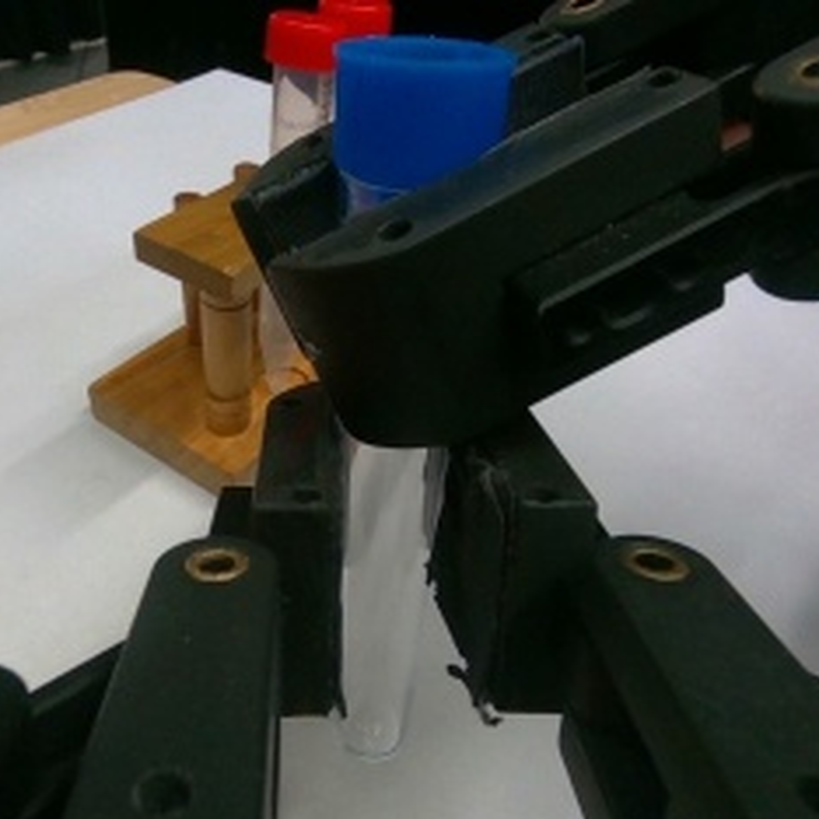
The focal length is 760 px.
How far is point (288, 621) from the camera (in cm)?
8.0
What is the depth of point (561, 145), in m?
0.062
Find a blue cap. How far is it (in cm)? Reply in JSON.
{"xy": [418, 85], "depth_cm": 5.7}
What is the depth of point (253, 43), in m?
1.233
